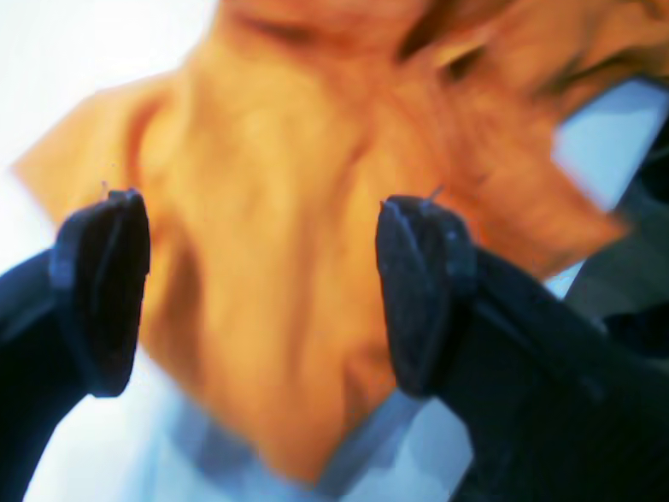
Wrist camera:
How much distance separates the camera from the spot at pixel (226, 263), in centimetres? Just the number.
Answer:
15.8
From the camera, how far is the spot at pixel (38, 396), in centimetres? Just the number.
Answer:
6.6
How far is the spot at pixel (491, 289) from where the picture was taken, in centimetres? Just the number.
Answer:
7.5
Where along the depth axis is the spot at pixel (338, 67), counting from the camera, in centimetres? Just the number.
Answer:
19.9
